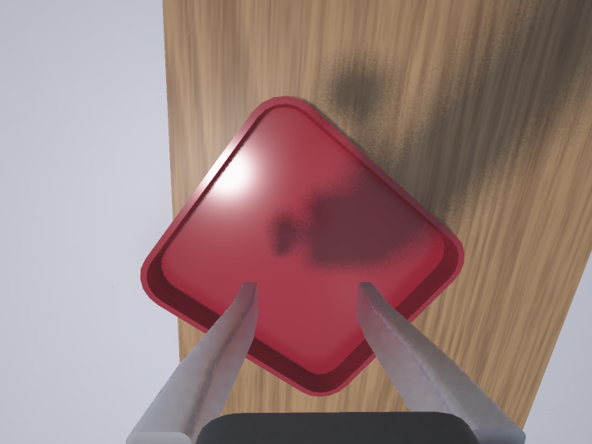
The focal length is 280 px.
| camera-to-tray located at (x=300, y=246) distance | 8.9 inches |
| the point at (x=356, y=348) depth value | 10.0 inches |
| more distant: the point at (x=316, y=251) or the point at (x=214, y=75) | the point at (x=316, y=251) |
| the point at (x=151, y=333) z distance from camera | 9.7 inches |
